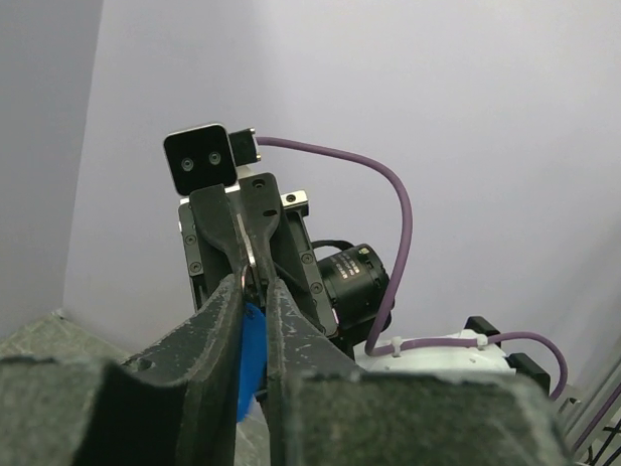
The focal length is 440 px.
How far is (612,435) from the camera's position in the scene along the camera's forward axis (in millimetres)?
705

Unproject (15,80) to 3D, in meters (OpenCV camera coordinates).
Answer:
(-0.470, -0.244, 0.652)

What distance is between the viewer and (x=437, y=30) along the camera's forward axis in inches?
26.61

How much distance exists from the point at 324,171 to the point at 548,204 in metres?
0.355

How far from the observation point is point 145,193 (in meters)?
0.840

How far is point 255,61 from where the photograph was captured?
736mm

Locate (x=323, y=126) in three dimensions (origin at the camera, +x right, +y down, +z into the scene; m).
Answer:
(0.021, -0.180, 0.740)

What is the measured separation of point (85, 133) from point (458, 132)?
0.700m

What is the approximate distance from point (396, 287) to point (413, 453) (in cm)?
29.9

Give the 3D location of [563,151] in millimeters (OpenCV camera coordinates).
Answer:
(380, -123, 685)

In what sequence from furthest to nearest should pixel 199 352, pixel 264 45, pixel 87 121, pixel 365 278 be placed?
pixel 87 121
pixel 264 45
pixel 365 278
pixel 199 352

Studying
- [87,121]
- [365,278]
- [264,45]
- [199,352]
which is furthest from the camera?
[87,121]

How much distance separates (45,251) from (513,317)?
35.44 inches

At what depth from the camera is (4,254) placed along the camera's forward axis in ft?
2.467

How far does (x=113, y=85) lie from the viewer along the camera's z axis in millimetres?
800

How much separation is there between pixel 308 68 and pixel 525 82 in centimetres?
33.2

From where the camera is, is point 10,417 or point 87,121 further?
point 87,121

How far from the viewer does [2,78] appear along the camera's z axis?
0.631m

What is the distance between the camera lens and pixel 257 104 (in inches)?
29.49

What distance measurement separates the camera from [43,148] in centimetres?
75.4

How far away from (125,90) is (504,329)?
0.810 metres

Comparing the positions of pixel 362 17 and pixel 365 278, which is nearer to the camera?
pixel 365 278

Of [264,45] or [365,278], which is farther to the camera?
[264,45]
